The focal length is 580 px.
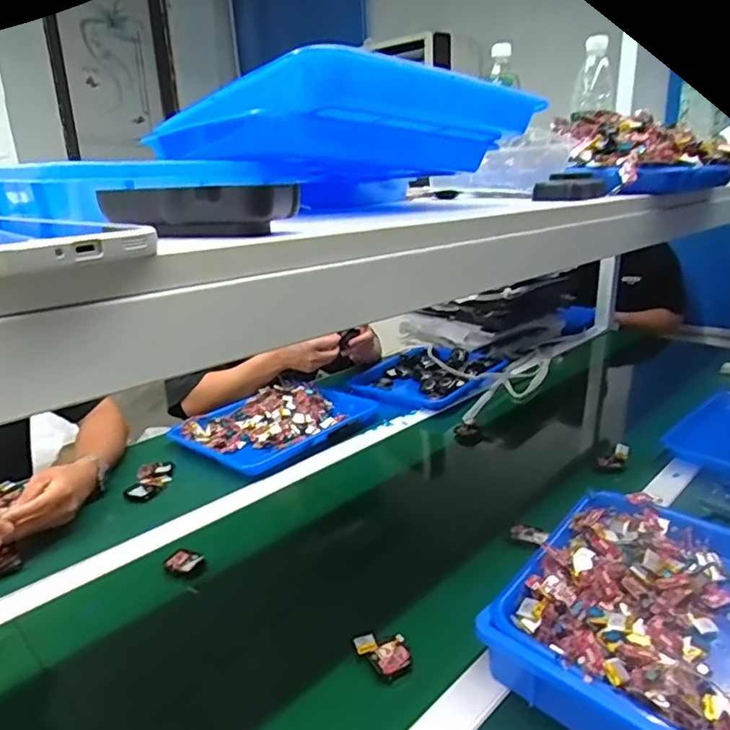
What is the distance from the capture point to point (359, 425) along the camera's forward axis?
1061 mm

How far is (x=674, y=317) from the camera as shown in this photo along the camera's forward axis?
84.64 inches

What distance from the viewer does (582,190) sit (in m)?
0.583

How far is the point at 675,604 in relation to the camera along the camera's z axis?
1.742ft

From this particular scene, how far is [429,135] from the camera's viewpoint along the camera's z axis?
1.588ft

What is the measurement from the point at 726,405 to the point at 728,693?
75.3 centimetres

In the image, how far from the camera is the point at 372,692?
0.542 meters

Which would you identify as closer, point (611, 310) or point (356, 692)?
point (356, 692)

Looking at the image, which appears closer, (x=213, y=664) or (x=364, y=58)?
(x=364, y=58)

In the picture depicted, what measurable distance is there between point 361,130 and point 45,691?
0.942 metres

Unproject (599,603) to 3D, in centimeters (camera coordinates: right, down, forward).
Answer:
(21.7, 22.1, 53.3)

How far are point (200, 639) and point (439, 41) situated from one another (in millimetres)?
2130

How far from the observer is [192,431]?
40.43 inches

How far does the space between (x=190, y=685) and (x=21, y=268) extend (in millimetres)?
823

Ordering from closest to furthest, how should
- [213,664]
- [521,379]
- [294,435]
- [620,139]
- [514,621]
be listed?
[514,621] → [620,139] → [213,664] → [294,435] → [521,379]

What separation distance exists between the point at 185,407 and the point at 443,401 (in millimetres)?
542

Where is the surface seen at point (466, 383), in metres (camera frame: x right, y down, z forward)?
(0.212, 0.038, 1.203)

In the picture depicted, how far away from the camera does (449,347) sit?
143.5 centimetres

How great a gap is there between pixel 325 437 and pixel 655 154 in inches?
25.45

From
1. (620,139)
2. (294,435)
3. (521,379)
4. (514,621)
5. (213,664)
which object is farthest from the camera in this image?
(521,379)

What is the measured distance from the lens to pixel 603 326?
5.630 ft

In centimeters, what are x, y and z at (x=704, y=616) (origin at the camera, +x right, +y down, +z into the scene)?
(30.8, 22.8, 52.3)
